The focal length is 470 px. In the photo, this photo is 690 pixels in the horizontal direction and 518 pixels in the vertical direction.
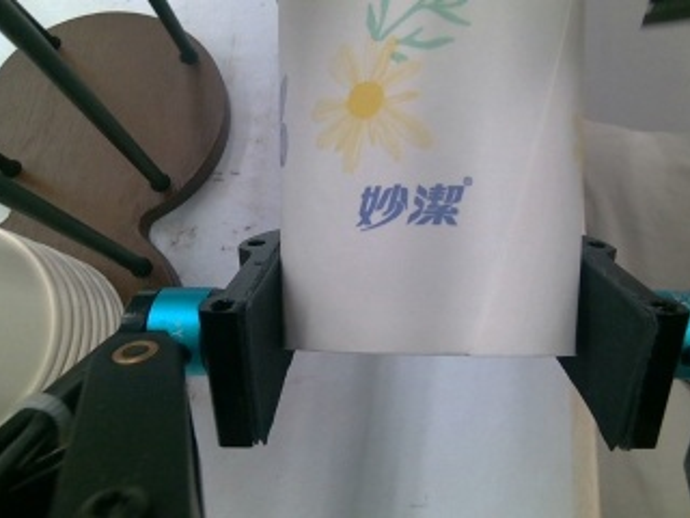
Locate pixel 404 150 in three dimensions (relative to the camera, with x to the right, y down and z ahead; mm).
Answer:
(7, -14, 58)

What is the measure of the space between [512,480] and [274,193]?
157mm

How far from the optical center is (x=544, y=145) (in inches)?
2.35

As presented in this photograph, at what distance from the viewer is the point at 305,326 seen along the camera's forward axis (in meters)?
0.066

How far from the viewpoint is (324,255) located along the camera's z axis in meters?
0.063

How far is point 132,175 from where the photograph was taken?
208mm

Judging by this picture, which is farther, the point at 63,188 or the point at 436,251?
the point at 63,188

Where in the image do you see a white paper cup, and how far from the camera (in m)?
(430, 184), 0.057 m

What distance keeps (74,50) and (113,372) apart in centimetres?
21.8

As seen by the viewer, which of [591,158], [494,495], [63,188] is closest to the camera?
[494,495]

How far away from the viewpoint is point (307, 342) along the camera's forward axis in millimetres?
66

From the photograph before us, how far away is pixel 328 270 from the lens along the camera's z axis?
0.062 meters

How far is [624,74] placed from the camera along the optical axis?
3.176 feet

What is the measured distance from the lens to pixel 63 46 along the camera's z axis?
8.91 inches

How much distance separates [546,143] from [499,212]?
0.47 inches

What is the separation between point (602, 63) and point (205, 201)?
3.488ft

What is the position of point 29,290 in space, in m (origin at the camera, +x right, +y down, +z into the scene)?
(-0.090, 0.009, 0.141)
